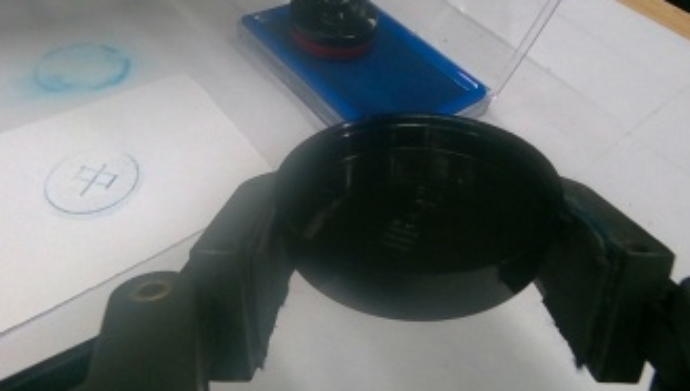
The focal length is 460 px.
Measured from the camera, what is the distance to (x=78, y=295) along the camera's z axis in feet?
0.59

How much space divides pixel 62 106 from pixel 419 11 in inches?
9.42

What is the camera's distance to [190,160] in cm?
22.8

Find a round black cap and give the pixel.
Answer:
(415, 219)

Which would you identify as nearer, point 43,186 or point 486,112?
point 43,186

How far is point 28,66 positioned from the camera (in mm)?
261

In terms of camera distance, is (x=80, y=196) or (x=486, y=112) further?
(x=486, y=112)

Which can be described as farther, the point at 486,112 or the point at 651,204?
the point at 486,112

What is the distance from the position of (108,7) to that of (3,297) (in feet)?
0.67

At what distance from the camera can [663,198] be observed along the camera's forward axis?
0.24 metres

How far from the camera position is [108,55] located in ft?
0.89

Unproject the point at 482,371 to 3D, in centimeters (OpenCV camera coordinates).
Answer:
(5.3, 6.8, 17.3)

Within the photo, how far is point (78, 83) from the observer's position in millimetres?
256

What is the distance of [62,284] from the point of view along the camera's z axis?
183mm

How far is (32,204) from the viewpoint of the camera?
205 mm

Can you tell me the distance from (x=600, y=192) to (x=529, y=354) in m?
0.11

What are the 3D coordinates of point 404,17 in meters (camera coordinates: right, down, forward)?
(0.044, -0.129, 0.328)

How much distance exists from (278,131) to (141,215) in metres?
0.08
